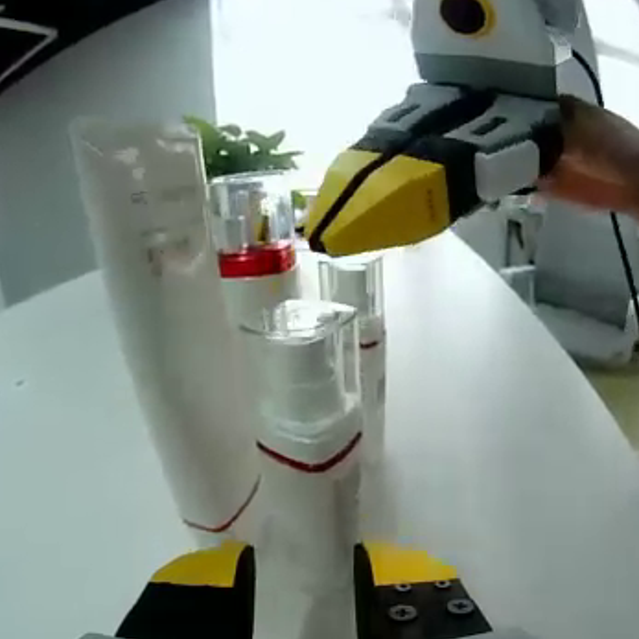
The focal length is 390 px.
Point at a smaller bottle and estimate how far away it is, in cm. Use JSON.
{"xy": [302, 339], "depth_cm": 10.1}
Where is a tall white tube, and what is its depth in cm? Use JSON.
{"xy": [142, 183], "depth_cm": 9.7}
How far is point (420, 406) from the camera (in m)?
0.28
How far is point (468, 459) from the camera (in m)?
0.21
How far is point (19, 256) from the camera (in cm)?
237.2
